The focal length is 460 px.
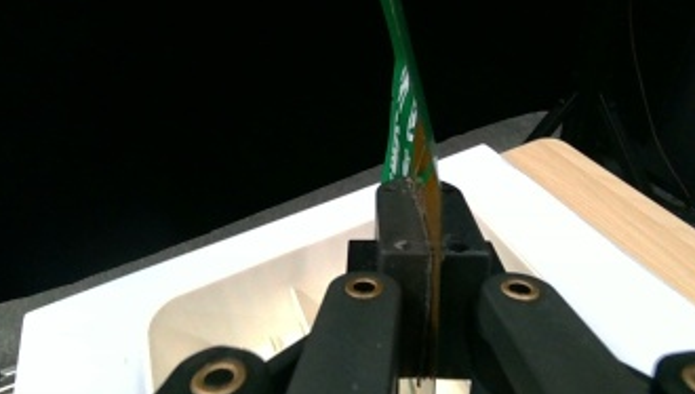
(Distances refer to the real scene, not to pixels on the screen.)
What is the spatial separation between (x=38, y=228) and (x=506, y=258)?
757mm

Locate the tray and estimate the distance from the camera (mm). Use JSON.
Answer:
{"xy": [196, 323], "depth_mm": 326}

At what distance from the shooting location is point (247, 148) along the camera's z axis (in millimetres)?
838

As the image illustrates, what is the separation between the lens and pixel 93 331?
1.345 ft

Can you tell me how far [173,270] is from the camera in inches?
17.79

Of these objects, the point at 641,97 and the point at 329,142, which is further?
the point at 641,97

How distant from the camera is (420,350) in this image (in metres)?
0.08

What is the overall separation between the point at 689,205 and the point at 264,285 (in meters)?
1.42

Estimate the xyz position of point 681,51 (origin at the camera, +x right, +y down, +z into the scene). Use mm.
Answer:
(876, -381, 1140)

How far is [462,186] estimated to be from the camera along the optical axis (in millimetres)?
494

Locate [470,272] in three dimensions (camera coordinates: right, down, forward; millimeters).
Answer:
(21, 13, 76)

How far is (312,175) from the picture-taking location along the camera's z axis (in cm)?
94.1

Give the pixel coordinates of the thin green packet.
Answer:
(405, 106)

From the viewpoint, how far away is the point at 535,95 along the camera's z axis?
49.11 inches

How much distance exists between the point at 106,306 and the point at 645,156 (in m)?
1.46

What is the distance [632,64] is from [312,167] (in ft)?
3.18

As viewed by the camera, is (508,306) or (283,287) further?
(283,287)

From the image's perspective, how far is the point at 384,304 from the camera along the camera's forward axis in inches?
2.64

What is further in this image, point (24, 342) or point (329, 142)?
point (329, 142)
